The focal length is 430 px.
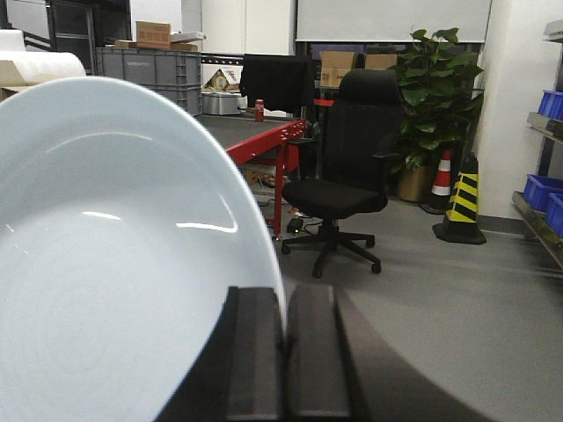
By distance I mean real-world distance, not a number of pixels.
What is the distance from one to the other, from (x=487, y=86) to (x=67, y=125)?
348.2cm

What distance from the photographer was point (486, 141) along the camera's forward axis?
3.071m

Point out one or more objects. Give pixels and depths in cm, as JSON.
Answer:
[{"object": "plate", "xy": [115, 265], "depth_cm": 17.6}]

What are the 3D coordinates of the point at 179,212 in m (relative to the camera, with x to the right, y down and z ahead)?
(-0.040, 0.006, 0.172)

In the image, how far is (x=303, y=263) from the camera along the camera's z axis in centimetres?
258.4

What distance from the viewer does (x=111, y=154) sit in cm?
17.9

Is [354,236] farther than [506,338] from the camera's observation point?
Yes

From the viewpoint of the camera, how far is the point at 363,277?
8.055ft

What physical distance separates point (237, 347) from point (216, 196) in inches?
3.19

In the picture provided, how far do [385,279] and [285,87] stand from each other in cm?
133.2

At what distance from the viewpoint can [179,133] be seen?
16.1cm

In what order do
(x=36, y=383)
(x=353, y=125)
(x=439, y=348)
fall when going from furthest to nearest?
(x=353, y=125) > (x=439, y=348) > (x=36, y=383)

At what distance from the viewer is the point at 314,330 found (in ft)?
0.327

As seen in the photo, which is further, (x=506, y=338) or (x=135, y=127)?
(x=506, y=338)

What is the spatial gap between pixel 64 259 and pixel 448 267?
267.6cm

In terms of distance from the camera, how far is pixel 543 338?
1995 mm

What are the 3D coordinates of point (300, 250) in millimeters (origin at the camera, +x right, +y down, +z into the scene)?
(107, 328, 2759)

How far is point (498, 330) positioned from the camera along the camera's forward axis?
6.674 ft
